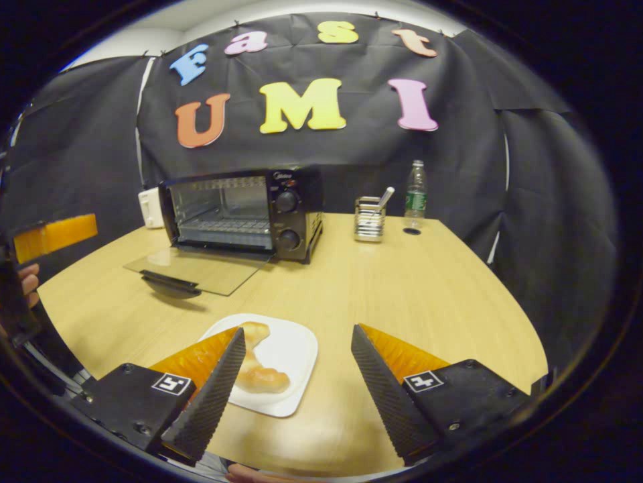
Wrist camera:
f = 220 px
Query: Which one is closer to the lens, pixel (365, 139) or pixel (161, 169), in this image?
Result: pixel (365, 139)
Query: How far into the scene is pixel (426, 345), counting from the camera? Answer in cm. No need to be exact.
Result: 23
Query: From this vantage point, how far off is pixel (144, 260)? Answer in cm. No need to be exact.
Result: 45
